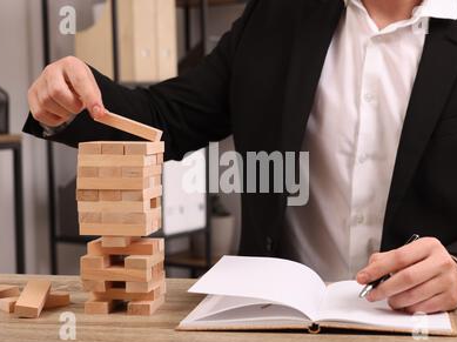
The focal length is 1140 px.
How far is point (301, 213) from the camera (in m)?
1.667
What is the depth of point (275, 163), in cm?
164.5
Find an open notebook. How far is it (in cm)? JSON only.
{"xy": [293, 301], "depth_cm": 119.7}
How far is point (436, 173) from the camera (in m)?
1.544
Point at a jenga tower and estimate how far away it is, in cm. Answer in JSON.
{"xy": [121, 225], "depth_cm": 125.1}
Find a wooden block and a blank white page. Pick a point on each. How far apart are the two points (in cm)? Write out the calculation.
Wooden block: at (120, 228), depth ≈ 125.2 cm
Blank white page: at (264, 282), depth ≈ 125.8 cm
Difference in the image plane ≈ 17.0 cm
Depth difference = 125.8 - 125.2 = 0.6 cm
Straight-line distance = sqrt(difference in the image plane^2 + depth difference^2) = sqrt(17.0^2 + 0.6^2) = 17.0 cm
